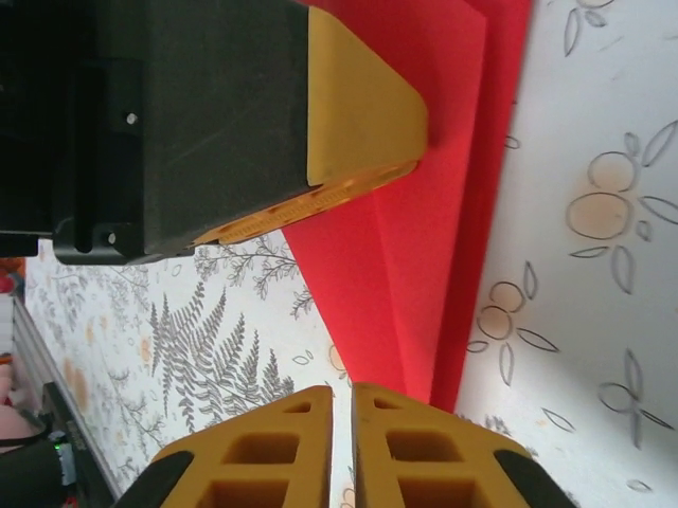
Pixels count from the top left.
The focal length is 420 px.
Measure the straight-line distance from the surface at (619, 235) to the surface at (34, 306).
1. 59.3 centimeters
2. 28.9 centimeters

1. 59.3 centimeters

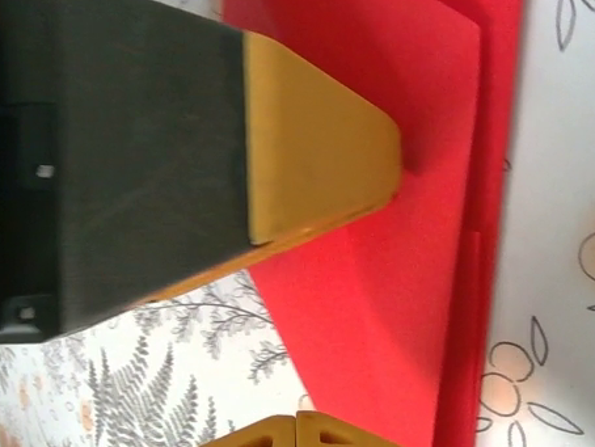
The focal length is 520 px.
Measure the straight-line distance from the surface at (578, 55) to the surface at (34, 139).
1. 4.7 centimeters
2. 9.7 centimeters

2. 9.7 centimeters

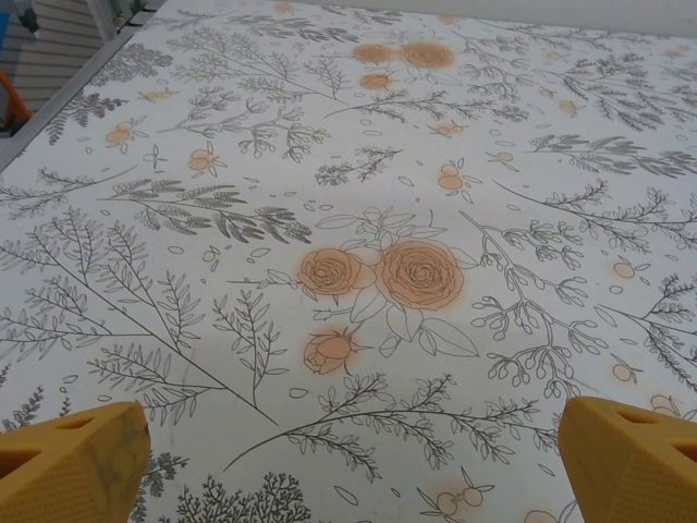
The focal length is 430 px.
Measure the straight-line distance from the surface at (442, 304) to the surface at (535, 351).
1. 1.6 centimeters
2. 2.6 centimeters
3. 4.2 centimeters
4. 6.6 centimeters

3. 4.2 centimeters

